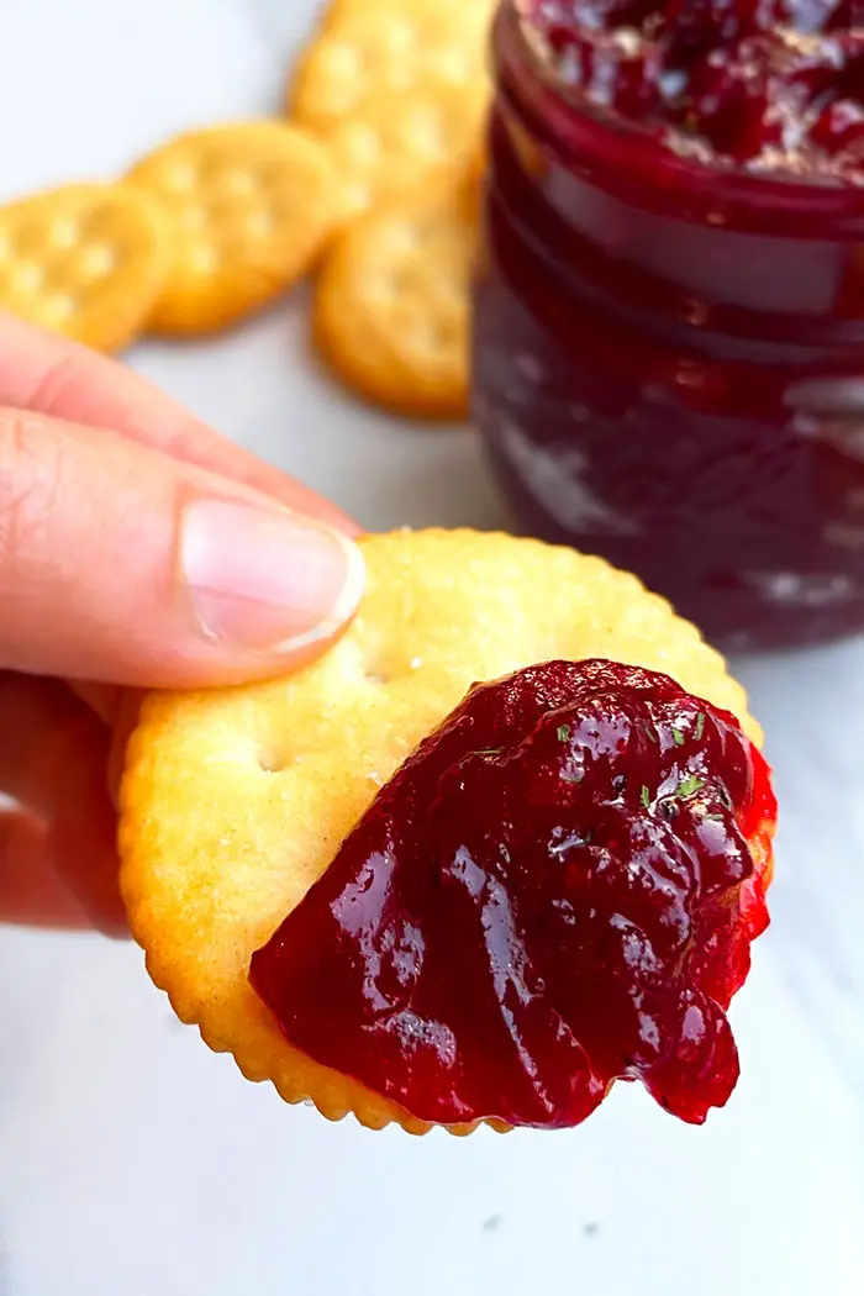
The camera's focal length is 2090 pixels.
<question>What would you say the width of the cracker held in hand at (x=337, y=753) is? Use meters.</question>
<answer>0.042m</answer>
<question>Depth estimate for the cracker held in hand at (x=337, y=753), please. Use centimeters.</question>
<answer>14.9cm</answer>
